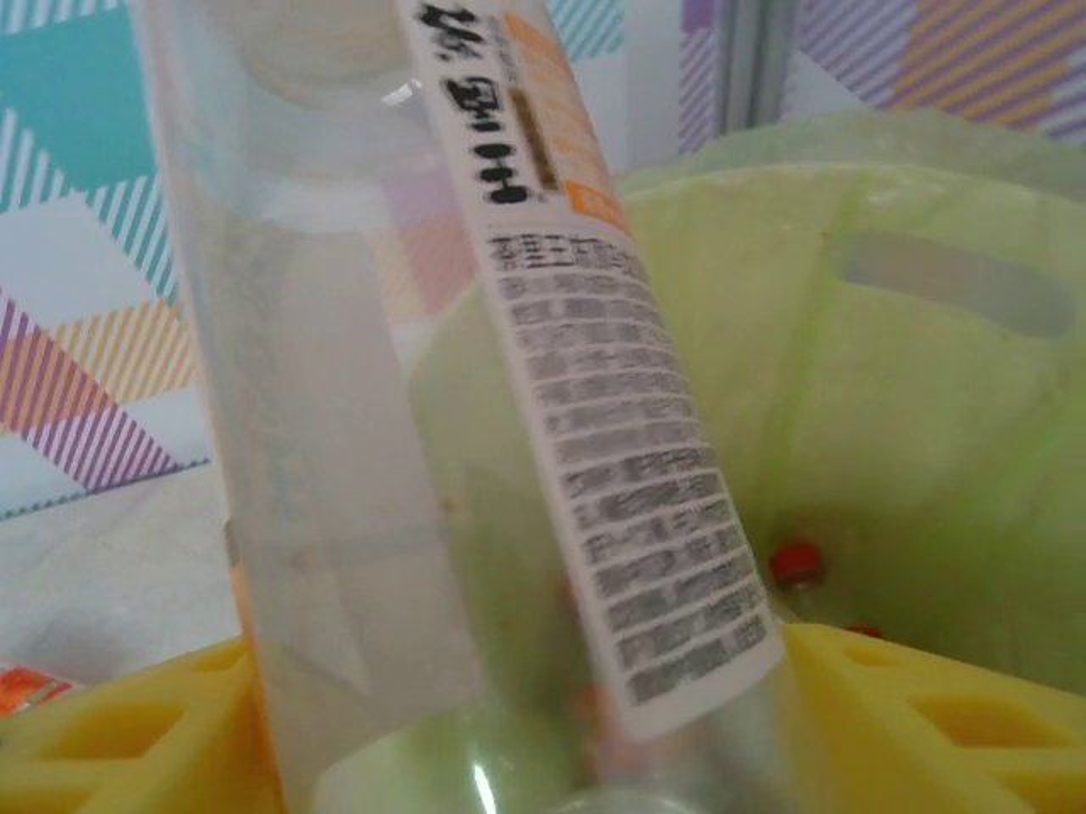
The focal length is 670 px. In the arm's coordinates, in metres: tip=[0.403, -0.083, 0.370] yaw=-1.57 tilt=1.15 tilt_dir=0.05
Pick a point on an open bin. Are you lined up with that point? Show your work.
Open bin: at (951, 390)
Going straight down, the gripper lands: below the picture
Gap right in the picture ~ 0.159 m
Gap up in the picture ~ 0.152 m
Picture right, in the arm's axes = (cos(yaw), sin(yaw)) = (cos(-1.57), sin(-1.57)) = (0.001, -1.000)
Picture up, in the arm's axes = (-sin(yaw), cos(yaw)) = (1.000, 0.001)
Move = gap right * picture right + gap up * picture up = 0.159 * (0.001, -1.000) + 0.152 * (1.000, 0.001) = (0.152, -0.159) m
New position = tip + move = (0.403, -0.083) + (0.152, -0.159) = (0.555, -0.242) m
Length of the move = sqrt(0.152**2 + (-0.159)**2) = 0.220 m
Lined up (within 0.02 m)? 0.220 >= 0.02, so no
